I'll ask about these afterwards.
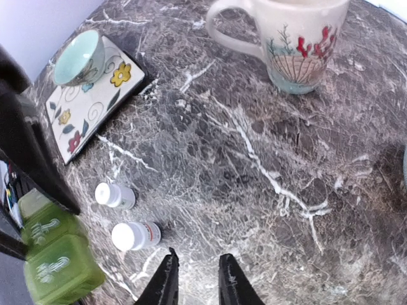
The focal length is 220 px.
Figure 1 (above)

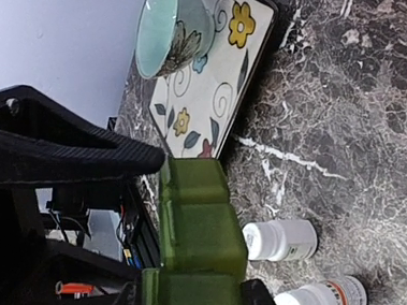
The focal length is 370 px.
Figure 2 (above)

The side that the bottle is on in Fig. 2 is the right.
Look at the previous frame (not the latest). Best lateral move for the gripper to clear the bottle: right.
